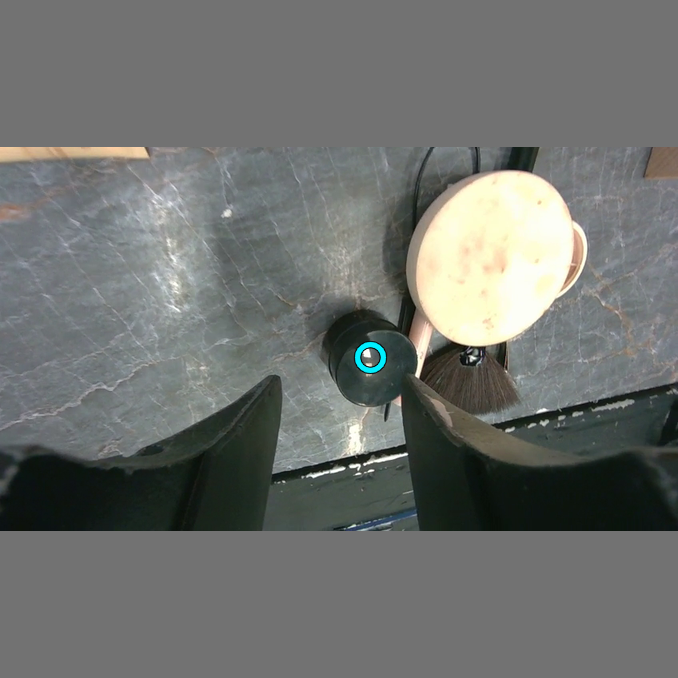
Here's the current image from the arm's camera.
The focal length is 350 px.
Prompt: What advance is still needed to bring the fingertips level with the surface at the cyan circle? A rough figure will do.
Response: 1 inch

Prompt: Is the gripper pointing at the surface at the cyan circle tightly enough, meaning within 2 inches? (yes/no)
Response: yes

